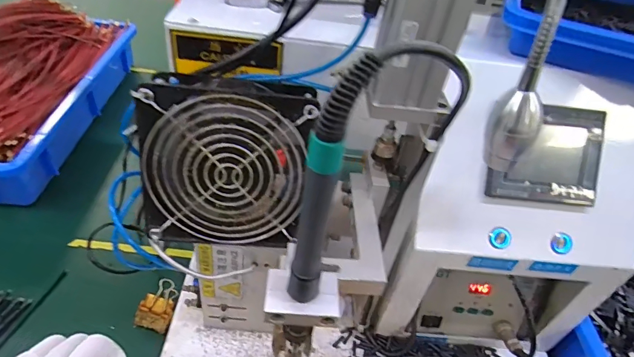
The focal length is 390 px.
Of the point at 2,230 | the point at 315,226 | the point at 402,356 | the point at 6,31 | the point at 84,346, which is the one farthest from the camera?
the point at 6,31

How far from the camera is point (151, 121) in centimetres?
25.9

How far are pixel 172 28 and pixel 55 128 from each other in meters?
0.344

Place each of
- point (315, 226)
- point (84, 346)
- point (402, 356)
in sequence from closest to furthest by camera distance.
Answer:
point (315, 226) < point (84, 346) < point (402, 356)

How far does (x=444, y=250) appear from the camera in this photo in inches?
12.47

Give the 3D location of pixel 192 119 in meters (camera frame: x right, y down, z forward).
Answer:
(-0.082, -0.039, 0.259)

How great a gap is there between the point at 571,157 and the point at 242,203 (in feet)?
0.842

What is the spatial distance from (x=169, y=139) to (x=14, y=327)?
0.301 metres

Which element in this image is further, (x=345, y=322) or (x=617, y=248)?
(x=345, y=322)

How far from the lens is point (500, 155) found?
248 mm

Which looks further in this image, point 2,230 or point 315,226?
point 2,230

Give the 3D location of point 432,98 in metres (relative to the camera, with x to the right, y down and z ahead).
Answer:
(0.069, -0.048, 0.237)

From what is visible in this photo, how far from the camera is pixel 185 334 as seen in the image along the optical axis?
39.3 cm

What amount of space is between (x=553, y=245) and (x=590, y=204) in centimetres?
4.3

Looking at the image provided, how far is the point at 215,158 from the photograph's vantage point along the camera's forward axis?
10.73 inches

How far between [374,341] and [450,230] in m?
0.160

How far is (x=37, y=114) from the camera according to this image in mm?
534

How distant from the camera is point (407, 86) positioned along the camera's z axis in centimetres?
23.0

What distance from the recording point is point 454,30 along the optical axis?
21.1 cm

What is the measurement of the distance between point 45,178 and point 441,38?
54.1 centimetres

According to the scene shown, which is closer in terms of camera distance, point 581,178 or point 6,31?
point 581,178

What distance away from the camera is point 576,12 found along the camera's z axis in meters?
0.365

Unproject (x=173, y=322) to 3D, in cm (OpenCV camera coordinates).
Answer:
(-14.7, 14.7, 40.1)
